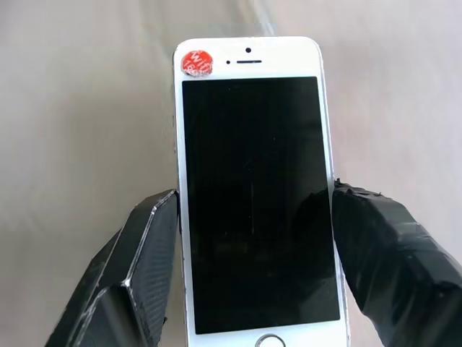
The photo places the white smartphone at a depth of 9.4 cm.
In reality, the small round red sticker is 1.1 cm wide.
